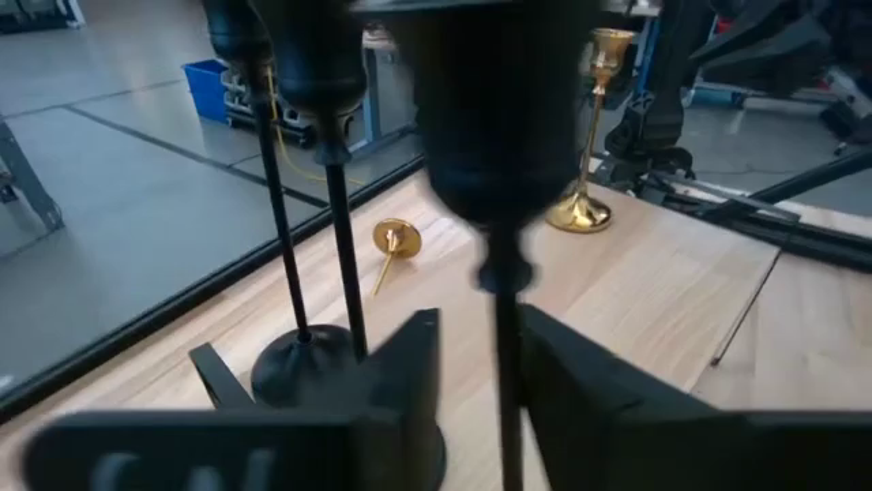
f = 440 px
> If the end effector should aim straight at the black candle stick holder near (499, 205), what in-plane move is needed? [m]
Right by 0.000 m, up by 0.037 m
